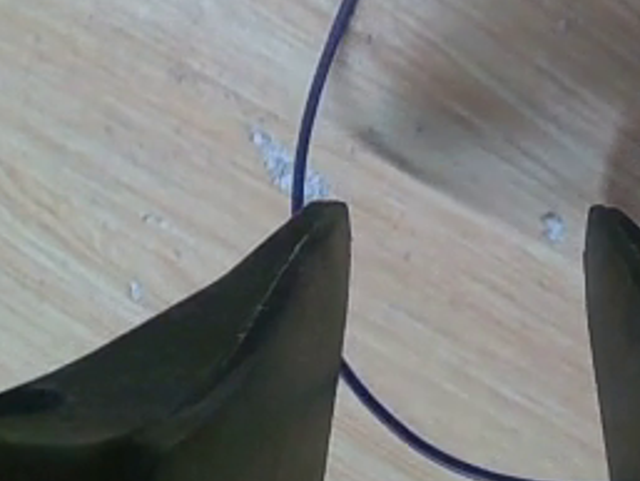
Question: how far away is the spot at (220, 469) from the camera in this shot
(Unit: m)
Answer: 0.083 m.

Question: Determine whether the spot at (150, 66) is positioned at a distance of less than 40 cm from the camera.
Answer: yes

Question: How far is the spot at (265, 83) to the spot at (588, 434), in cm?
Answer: ~8.9 cm

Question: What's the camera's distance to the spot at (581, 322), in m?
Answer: 0.168 m.

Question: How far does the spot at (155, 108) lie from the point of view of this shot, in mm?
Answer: Approximately 177 mm.

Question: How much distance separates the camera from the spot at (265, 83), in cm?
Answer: That's 16.3 cm.

